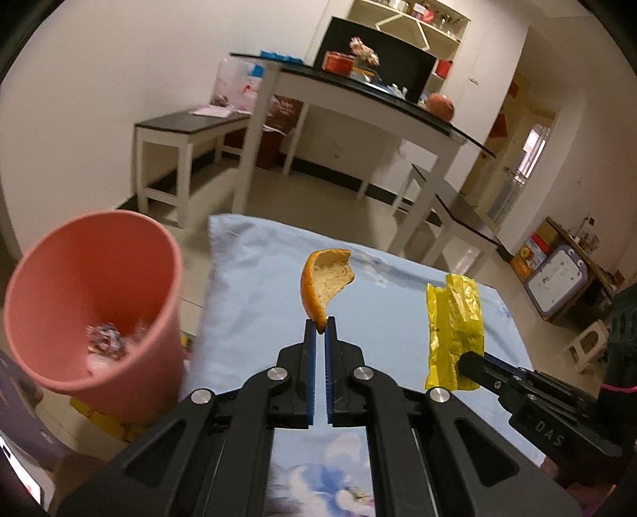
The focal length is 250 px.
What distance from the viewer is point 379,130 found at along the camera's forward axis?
1631 mm

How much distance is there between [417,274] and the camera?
36.1 cm

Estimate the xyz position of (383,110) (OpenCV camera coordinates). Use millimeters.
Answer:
(187, -427, 600)

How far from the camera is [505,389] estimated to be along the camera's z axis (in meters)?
0.099

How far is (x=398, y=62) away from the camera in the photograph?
1.111 metres

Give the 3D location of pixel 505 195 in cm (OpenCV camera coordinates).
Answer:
(244.9, -83.5, 246.3)

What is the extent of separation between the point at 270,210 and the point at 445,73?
5.427ft

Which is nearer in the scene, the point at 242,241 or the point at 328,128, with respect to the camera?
the point at 242,241

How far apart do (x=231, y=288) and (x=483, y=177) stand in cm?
359.8

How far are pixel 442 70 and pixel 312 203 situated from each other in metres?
1.458

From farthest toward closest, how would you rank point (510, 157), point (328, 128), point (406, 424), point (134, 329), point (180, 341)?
point (510, 157), point (328, 128), point (134, 329), point (180, 341), point (406, 424)

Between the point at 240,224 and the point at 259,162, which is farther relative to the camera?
the point at 259,162

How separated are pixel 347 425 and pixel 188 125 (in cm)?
107.2

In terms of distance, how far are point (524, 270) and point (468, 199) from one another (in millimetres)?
1399

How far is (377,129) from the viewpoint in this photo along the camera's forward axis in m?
1.630

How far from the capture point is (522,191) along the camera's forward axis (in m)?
1.998

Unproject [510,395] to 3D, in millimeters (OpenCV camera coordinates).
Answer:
(109, 77, 90)

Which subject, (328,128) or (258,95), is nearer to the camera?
(258,95)

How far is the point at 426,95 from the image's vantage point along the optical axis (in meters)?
1.435

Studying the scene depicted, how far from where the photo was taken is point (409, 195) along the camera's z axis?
6.319 feet

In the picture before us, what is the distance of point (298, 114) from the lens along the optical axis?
4.921 ft

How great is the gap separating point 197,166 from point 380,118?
4.193 feet

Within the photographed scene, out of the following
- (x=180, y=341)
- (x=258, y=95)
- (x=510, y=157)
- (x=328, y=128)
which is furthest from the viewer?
(x=510, y=157)
